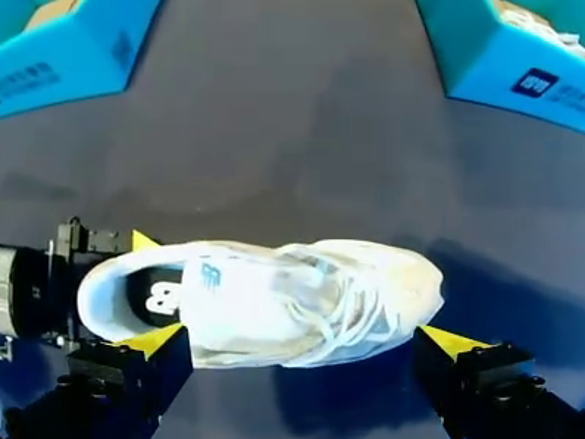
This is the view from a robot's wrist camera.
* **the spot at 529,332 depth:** 27.5 centimetres.
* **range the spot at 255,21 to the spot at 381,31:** 17.3 centimetres.
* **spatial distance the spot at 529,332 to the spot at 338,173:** 30.4 centimetres.
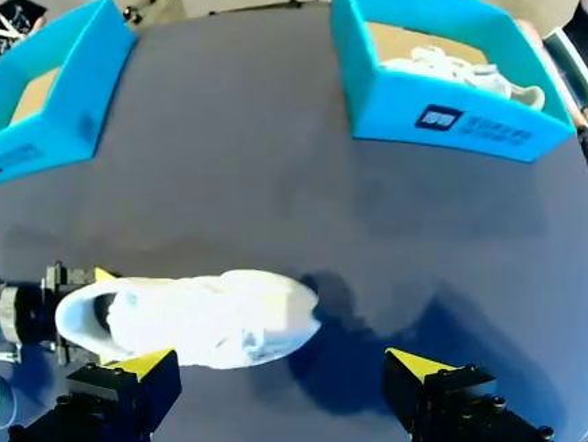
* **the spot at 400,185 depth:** 37.2 centimetres.
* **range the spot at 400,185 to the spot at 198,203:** 27.3 centimetres.
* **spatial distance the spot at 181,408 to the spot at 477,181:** 54.0 centimetres.
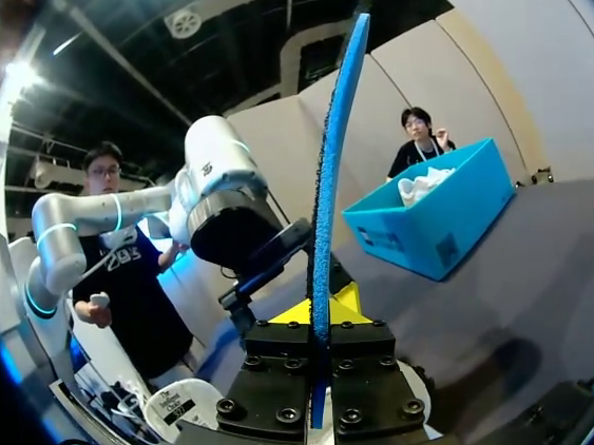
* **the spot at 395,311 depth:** 31.8 centimetres.
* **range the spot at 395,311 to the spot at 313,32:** 498.9 centimetres.
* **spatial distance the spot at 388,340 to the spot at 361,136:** 192.7 centimetres.
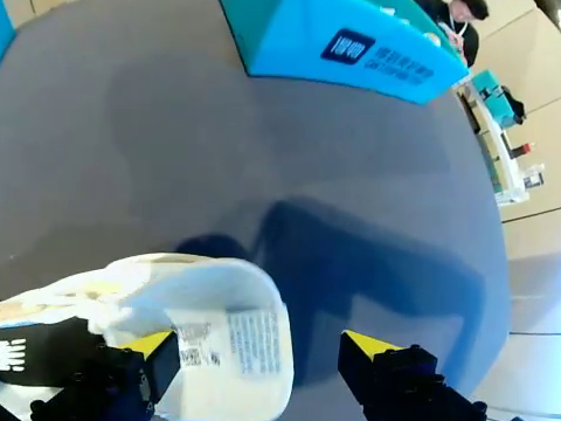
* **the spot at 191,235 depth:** 19.8 centimetres.
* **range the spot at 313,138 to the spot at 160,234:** 19.0 centimetres.
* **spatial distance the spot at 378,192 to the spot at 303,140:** 11.2 centimetres.
